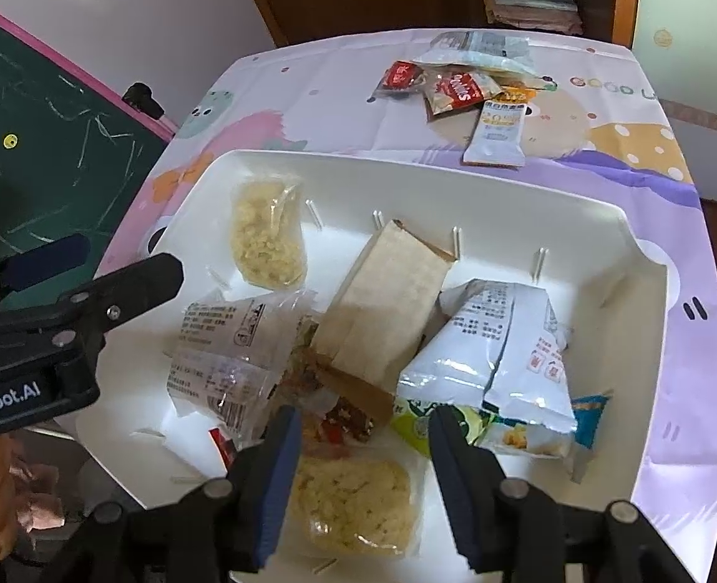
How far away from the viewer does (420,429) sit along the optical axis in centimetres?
20.0

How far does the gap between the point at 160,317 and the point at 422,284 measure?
0.19 m

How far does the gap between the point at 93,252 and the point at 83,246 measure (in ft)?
1.66

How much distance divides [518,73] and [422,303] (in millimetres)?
282

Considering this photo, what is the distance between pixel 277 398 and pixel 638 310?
21.3cm

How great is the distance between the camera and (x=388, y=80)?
0.38 metres

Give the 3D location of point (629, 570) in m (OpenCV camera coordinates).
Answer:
(0.051, 0.052, 0.043)

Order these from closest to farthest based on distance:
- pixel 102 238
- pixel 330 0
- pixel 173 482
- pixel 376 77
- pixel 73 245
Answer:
pixel 73 245, pixel 173 482, pixel 376 77, pixel 102 238, pixel 330 0

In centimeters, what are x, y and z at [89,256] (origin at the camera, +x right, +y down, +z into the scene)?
(-48.2, -7.0, 56.1)

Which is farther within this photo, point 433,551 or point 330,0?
point 330,0

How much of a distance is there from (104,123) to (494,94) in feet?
2.26

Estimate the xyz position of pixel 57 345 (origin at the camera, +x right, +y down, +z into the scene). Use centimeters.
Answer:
(-7.9, 1.3, 7.6)

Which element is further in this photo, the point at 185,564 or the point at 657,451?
the point at 657,451

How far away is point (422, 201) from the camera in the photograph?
0.24 meters

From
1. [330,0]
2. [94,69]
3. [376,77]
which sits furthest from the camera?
[330,0]

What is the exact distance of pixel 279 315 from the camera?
0.23 meters

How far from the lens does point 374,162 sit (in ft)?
0.76

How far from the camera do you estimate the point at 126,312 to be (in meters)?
0.11

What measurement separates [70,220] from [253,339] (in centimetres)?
56.5

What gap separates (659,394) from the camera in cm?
19.0

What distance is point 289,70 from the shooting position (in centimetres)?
49.9

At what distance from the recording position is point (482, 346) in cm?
18.1

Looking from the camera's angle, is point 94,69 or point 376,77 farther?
point 94,69
